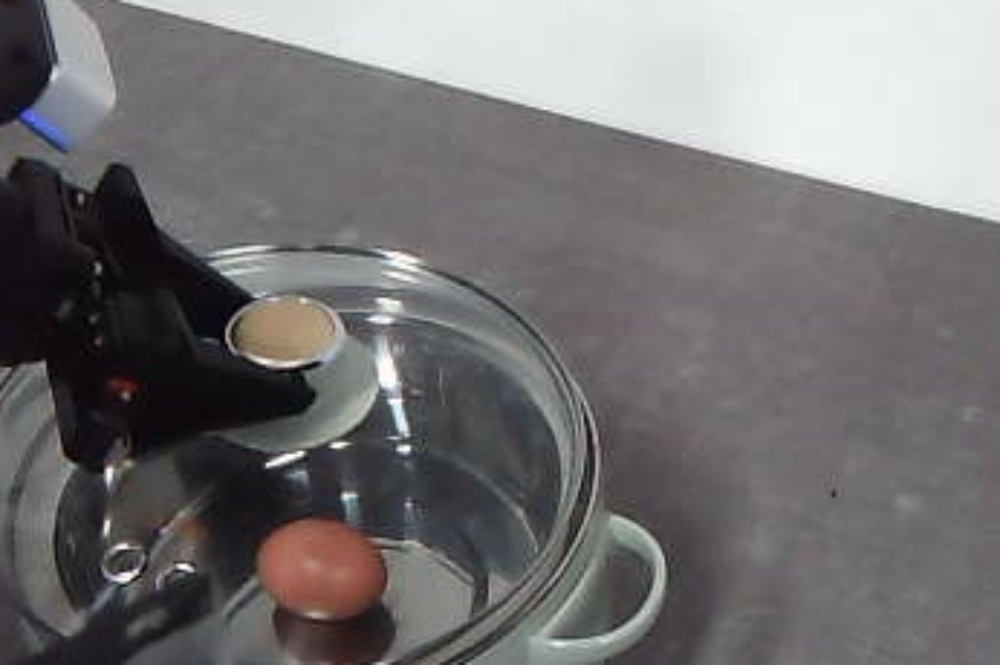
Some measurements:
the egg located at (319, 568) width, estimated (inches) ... 2.1
